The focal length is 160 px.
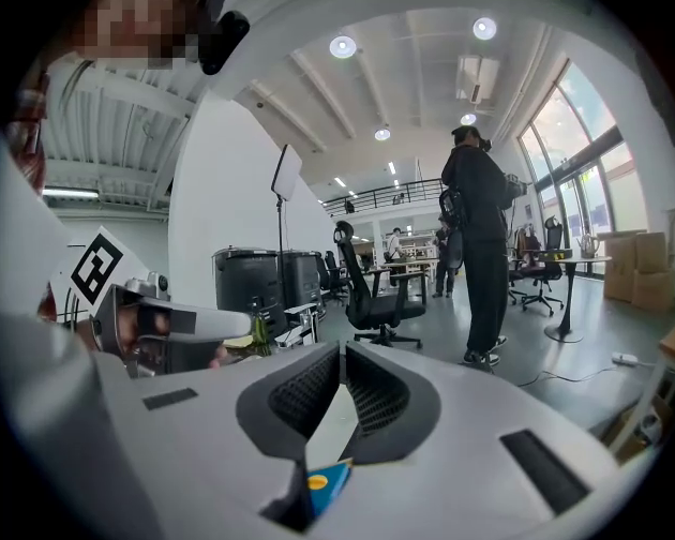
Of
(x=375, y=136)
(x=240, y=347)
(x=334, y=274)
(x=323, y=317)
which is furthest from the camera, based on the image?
(x=375, y=136)

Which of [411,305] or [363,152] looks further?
[363,152]

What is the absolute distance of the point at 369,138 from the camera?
16.153 feet

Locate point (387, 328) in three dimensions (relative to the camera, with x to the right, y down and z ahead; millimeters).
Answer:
(447, 527, 1377)

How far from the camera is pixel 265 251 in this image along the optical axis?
4.760 ft

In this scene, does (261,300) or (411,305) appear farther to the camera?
(261,300)

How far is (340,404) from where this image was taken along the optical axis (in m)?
0.292

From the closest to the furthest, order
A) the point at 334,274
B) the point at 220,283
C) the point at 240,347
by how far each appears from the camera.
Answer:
the point at 240,347, the point at 220,283, the point at 334,274

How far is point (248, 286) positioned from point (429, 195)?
603.5 centimetres

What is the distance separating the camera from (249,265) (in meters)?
1.360

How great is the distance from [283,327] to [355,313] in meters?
0.882

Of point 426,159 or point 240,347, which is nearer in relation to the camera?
point 240,347

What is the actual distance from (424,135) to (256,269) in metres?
6.856

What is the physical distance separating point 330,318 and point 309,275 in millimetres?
822

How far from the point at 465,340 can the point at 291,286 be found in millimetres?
2023

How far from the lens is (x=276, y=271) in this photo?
1.659 meters

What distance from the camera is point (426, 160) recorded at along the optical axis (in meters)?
4.784

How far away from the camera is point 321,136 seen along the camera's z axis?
498.3cm

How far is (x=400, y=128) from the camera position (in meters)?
4.398

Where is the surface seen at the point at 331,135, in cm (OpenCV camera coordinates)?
(-23.4, -498.0, 495.5)

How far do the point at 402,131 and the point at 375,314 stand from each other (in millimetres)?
6618

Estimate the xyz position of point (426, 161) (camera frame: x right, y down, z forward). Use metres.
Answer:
(3.270, -3.984, 4.793)

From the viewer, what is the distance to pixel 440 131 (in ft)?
12.850
